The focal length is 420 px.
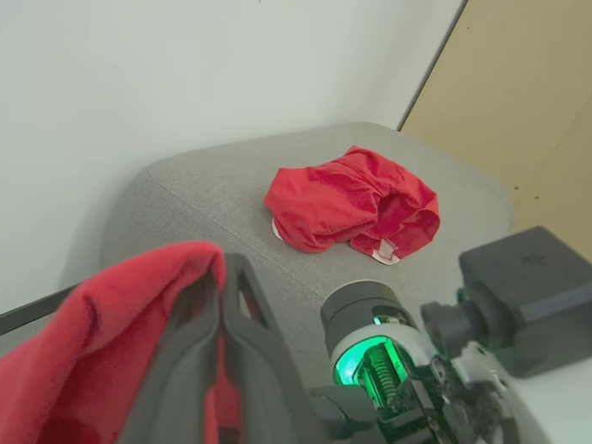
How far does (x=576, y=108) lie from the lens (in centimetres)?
147.7

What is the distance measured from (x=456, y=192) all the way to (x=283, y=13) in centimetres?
52.1

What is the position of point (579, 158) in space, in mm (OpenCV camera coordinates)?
(936, -212, 1522)

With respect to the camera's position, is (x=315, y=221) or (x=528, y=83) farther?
(x=528, y=83)

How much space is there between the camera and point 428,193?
54.9 cm

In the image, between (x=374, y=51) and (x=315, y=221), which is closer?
(x=315, y=221)

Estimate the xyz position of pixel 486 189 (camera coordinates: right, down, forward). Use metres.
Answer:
(0.441, -0.078, 1.054)

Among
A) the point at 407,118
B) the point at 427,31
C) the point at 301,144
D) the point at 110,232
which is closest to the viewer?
the point at 110,232

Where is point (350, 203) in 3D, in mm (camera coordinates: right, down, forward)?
(65, -24, 533)

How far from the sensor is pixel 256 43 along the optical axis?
74.2 cm

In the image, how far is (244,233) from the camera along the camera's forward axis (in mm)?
546

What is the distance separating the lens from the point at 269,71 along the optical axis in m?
0.82

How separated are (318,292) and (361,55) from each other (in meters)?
0.81

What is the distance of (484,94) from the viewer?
1.58 metres

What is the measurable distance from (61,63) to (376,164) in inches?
16.12

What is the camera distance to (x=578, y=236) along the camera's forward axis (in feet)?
5.21

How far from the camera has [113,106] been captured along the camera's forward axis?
555 mm

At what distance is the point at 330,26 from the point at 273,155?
14.51 inches

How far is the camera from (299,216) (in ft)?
1.71

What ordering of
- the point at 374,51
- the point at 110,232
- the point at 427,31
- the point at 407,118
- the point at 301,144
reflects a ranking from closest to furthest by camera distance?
the point at 110,232 < the point at 301,144 < the point at 374,51 < the point at 427,31 < the point at 407,118

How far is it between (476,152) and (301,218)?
1341 millimetres

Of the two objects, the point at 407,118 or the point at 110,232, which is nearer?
the point at 110,232
